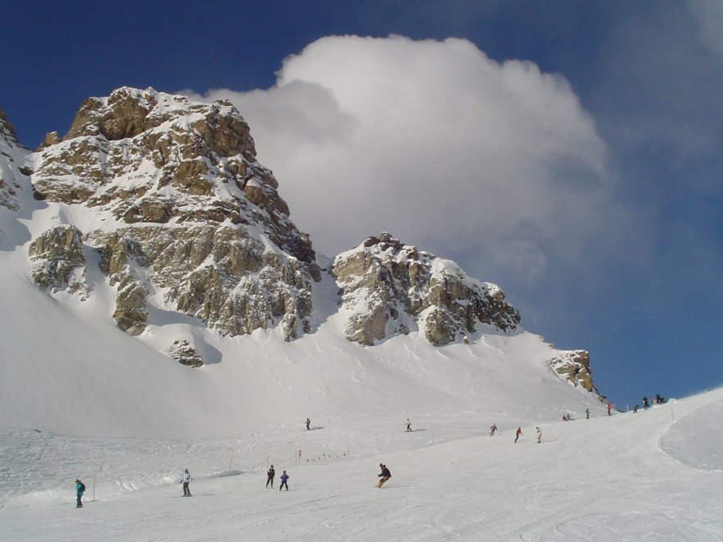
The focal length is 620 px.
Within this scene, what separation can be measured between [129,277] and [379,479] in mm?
58280

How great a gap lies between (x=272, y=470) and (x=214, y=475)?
9.41m

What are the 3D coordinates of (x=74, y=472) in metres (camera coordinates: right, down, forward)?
(-17.00, 11.93, 36.85)

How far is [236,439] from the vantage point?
5144 cm

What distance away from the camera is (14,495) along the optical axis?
30458 mm

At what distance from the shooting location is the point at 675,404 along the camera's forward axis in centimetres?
3930

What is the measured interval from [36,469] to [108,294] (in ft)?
142

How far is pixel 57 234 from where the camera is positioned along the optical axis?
77.3 m

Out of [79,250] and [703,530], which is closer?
[703,530]

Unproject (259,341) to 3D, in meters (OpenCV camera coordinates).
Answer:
(-13.11, 8.99, 79.70)

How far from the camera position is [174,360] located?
7031 centimetres

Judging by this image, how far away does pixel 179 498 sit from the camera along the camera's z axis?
27.3 metres

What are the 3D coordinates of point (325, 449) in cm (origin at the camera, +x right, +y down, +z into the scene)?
(-268, 1335, 4674)

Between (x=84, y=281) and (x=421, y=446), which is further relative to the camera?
(x=84, y=281)

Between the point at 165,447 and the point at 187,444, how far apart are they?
2408 mm

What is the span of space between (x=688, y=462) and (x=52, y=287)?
69.3 metres

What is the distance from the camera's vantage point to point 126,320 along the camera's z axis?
73.5m

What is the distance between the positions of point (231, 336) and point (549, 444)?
51156 mm

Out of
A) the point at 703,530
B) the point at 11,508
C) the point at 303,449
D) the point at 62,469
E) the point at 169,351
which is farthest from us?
the point at 169,351

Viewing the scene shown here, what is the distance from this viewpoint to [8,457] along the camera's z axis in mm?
37381

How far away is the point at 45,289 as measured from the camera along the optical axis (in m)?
72.2

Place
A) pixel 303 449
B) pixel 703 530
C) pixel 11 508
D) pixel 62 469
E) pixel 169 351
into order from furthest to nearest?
pixel 169 351, pixel 303 449, pixel 62 469, pixel 11 508, pixel 703 530

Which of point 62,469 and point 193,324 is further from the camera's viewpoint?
point 193,324
